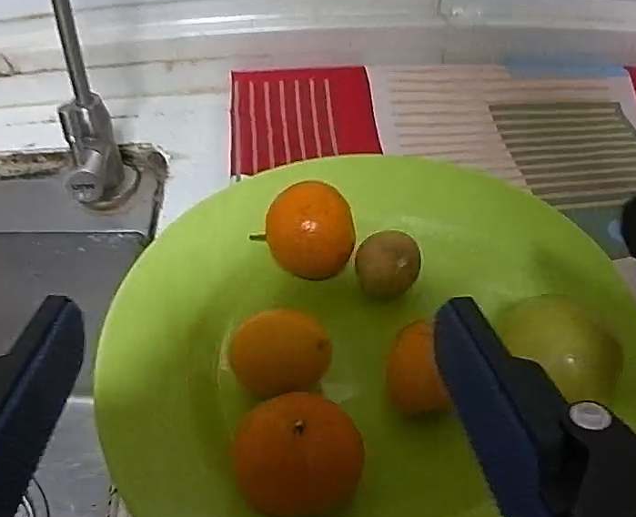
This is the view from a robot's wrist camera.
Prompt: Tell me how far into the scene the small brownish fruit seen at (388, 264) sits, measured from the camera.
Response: Depth: 0.23 metres.

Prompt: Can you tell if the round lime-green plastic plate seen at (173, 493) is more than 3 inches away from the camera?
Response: yes

